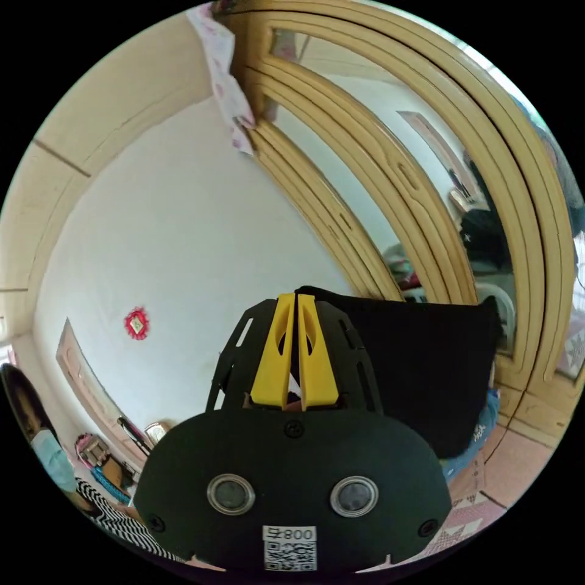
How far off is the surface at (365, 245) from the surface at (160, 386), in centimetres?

164.8

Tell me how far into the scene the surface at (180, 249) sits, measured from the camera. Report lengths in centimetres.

90.2

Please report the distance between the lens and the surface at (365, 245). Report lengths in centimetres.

61.8

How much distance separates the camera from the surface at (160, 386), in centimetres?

97.9

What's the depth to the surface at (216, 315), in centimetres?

96.9

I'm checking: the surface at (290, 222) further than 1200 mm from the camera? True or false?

False

